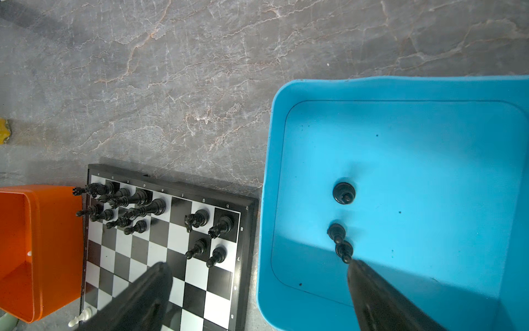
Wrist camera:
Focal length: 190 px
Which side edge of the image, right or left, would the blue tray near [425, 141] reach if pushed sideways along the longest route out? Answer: Left.
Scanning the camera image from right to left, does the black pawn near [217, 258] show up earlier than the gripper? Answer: No.
